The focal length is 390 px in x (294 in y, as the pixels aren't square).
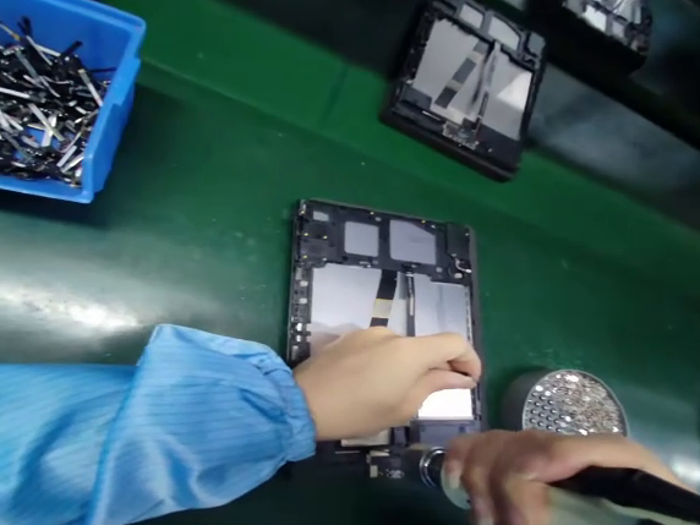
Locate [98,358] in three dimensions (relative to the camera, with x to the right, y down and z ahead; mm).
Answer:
(-144, 73, 192)

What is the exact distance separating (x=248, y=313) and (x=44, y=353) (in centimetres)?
12.2

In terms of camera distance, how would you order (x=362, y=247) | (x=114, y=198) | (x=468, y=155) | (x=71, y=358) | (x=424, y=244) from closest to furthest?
(x=71, y=358), (x=114, y=198), (x=362, y=247), (x=424, y=244), (x=468, y=155)

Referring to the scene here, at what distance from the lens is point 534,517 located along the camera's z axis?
0.146m

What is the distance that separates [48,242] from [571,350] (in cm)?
43.8

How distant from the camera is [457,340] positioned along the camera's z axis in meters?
0.221

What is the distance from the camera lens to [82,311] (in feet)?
0.633

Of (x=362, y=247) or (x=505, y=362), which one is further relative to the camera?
(x=505, y=362)

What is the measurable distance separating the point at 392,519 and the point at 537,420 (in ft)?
0.512

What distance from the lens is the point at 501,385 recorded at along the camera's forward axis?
0.339 m

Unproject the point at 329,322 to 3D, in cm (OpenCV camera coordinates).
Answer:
(-1.4, 5.3, 25.5)

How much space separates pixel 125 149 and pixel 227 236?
0.100 m

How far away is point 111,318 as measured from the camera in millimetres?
199

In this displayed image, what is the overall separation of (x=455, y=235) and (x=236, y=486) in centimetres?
27.9

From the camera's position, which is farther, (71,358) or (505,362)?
(505,362)

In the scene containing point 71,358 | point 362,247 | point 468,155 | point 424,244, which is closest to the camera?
point 71,358

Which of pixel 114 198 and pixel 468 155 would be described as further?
pixel 468 155

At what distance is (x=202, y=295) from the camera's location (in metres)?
0.230

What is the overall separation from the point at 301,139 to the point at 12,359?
0.934ft

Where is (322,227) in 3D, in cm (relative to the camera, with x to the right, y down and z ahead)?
(-2.1, -3.2, 27.9)

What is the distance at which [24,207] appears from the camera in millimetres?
204

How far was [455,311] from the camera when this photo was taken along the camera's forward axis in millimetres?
316

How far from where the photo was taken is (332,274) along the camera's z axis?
270mm
